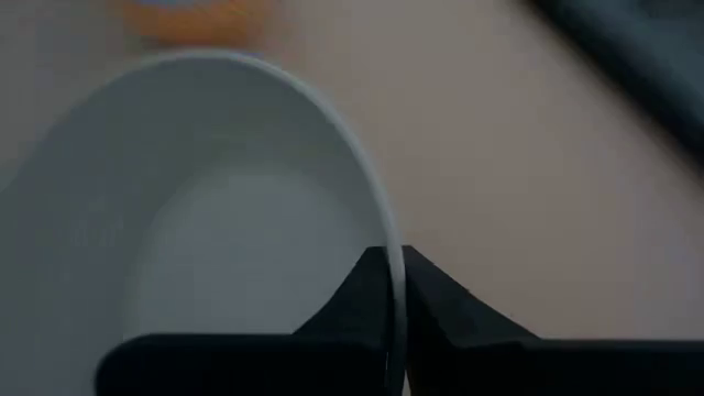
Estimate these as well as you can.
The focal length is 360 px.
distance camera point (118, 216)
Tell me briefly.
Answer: Point (118, 216) lies at roughly 0.163 m from the camera.
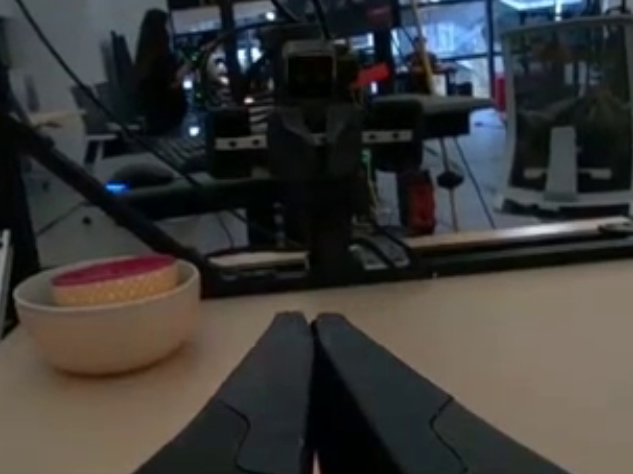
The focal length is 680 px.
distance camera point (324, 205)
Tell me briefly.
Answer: Point (324, 205) lies at roughly 0.761 m from the camera.
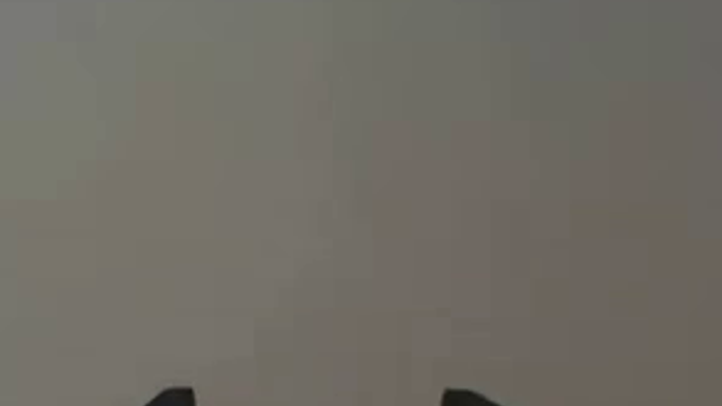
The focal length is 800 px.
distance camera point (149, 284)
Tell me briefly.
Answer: Point (149, 284) lies at roughly 0.286 m from the camera.
